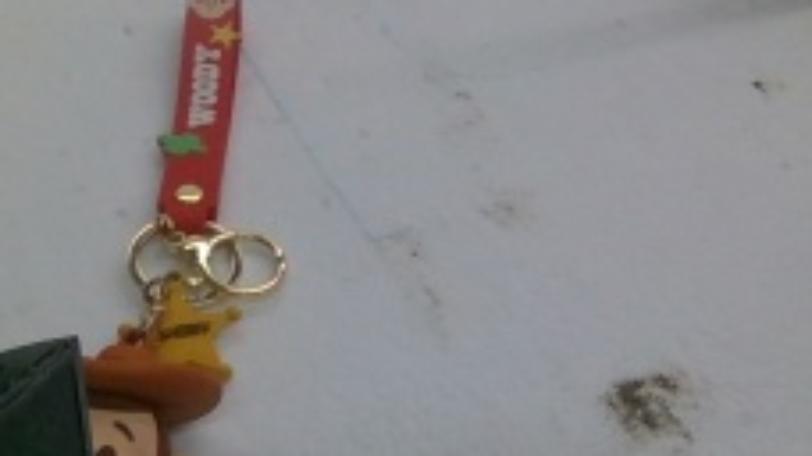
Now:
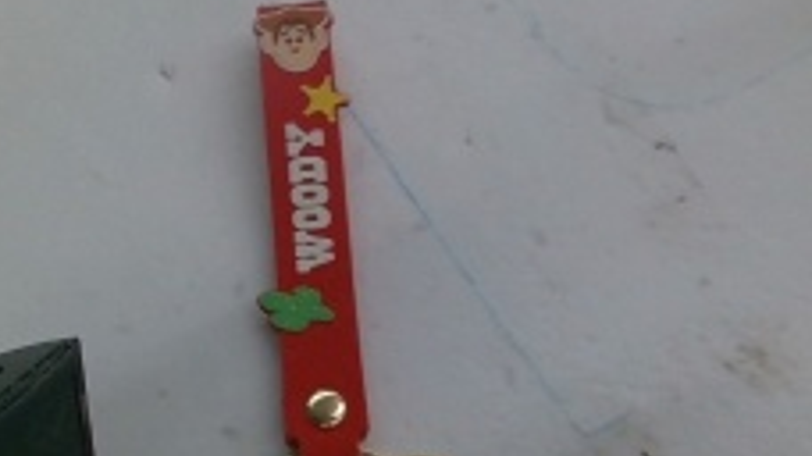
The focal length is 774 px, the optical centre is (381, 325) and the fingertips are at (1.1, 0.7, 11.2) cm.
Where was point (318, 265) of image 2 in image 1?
[203, 124]
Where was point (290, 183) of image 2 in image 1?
[192, 78]
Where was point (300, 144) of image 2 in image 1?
[203, 56]
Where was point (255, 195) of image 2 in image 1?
[170, 88]
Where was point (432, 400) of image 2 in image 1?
[267, 210]
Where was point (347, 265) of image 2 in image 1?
[224, 128]
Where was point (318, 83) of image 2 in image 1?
[223, 25]
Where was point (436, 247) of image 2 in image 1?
[290, 132]
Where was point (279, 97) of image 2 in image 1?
[194, 31]
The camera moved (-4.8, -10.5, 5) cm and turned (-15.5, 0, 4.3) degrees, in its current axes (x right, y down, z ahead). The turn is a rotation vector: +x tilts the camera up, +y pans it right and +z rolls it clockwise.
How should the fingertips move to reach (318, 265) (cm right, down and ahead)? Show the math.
Match in image 1: (203, 124)
Lens distortion: small
With the camera's turn undone = (203, 124) rotated by (15.5, 0, -4.3) degrees = (158, -106)
Parallax in y = -106 - 265 = -371 px
Pixels from centre = -106 - 325 = -431 px
Depth = (focal length * move down - pixels from centre * move ahead) / parallax = (774 * (-10.5) - (-431) * 5) / (-371) = (-8127 - (-2155)) / (-371) = -5972 / (-371) = 16.1 cm
Right of the camera = (x - centre x) * depth / focal length = (318 - 381) * 16.1 / 774 = -1.3 cm
Down from the camera = (y - centre y) * depth / focal length = (265 - 325) * 16.1 / 774 = -1.2 cm
Offset = (right, down, depth) - fingertips = (-1.3, -1.2, 16.1) - (1.1, 0.7, 11.2) = (-2.4, -1.9, 4.9) cm
Between the fingers? no
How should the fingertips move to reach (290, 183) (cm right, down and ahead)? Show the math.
Match in image 1: (192, 78)
Lens distortion: small
With the camera's turn undone = (192, 78) rotated by (15.5, 0, -4.3) degrees = (137, -163)
Parallax in y = -163 - 183 = -346 px
Pixels from centre = -163 - 325 = -488 px
Depth = (focal length * move down - pixels from centre * move ahead) / parallax = (774 * (-10.5) - (-488) * 5) / (-346) = (-8127 - (-2440)) / (-346) = -5687 / (-346) = 16.4 cm
Right of the camera = (x - centre x) * depth / focal length = (290 - 381) * 16.4 / 774 = -1.9 cm
Down from the camera = (y - centre y) * depth / focal length = (183 - 325) * 16.4 / 774 = -3.0 cm
Offset = (right, down, depth) - fingertips = (-1.9, -3.0, 16.4) - (1.1, 0.7, 11.2) = (-3.0, -3.7, 5.2) cm
Between the fingers? no
